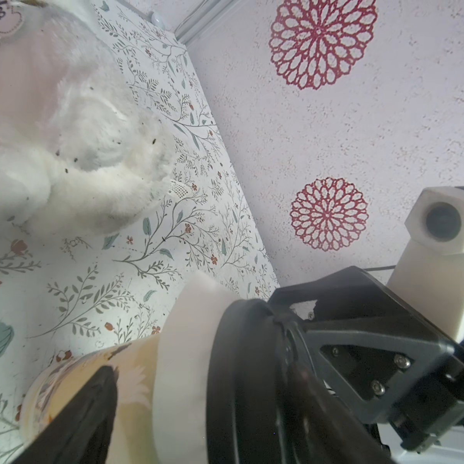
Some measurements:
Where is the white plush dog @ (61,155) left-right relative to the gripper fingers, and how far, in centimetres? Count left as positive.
7.8
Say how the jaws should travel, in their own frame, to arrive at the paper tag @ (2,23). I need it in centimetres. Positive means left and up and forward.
(13.0, 12.4, 14.0)
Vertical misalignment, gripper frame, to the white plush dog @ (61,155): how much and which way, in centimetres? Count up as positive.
5.8
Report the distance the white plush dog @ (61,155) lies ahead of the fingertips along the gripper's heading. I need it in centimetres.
7.9
